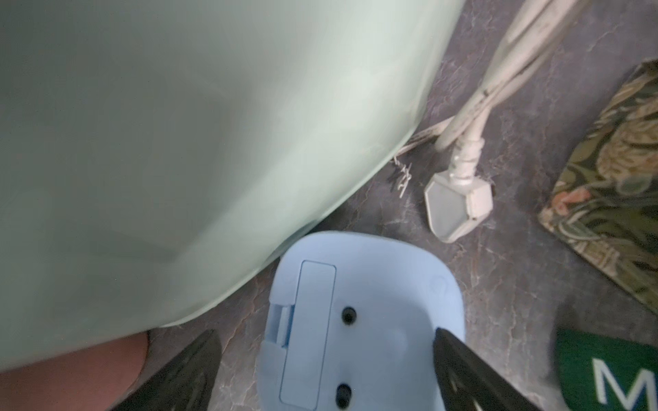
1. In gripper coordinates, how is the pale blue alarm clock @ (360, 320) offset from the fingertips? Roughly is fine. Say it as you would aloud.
Right fifteen millimetres, up one millimetre, forward seven millimetres.
